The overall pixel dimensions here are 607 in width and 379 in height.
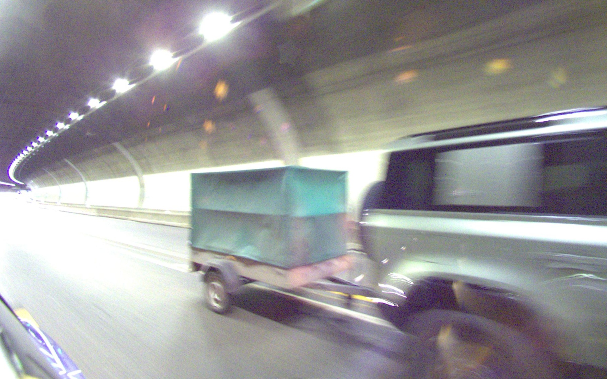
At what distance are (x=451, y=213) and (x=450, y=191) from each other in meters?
0.20

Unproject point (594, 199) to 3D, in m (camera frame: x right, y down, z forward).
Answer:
(1.50, 0.06, 1.60)

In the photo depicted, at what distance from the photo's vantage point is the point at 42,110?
25.1 meters

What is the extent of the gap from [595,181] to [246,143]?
17295 millimetres

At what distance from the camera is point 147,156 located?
26722 millimetres

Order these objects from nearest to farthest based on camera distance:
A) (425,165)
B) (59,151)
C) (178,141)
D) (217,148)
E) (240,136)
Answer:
(425,165) → (240,136) → (217,148) → (178,141) → (59,151)

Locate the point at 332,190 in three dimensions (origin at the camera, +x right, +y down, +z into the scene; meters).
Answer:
(0.29, 0.02, 2.76)

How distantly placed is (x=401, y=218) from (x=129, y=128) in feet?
87.1

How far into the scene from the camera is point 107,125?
25313mm

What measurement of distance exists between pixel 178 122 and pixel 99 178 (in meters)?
24.7

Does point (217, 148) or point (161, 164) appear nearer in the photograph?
point (217, 148)

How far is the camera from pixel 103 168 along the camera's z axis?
35.6m

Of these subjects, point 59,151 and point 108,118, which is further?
point 59,151

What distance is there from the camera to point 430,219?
1980 mm

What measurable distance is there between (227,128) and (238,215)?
46.2ft

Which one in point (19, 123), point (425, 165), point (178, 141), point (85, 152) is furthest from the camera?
point (85, 152)

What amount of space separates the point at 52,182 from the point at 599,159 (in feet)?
255

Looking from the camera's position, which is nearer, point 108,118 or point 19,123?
point 108,118

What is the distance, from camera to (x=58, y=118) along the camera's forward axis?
1064 inches

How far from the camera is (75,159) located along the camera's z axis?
39363 millimetres

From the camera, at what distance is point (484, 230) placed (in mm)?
1752

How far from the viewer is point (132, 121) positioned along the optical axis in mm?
22833

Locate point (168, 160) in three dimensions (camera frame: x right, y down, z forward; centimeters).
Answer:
(-1019, -212, 2473)
